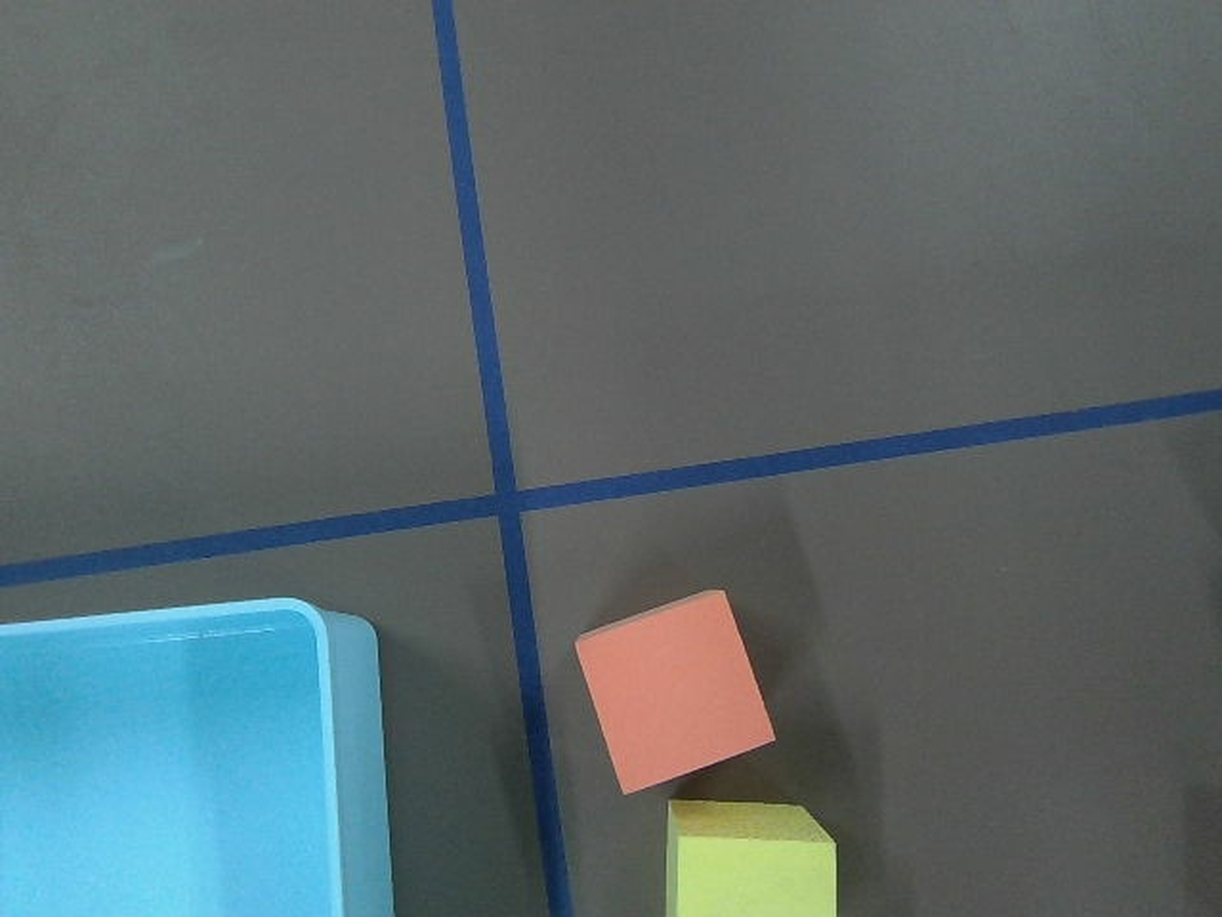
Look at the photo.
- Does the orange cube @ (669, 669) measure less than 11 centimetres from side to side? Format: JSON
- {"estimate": true}
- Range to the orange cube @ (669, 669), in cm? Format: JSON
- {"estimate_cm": 34.7}
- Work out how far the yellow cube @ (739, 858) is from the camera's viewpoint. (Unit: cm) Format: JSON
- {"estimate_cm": 33.7}
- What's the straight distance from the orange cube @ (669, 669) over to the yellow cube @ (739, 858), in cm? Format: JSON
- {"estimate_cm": 7.5}
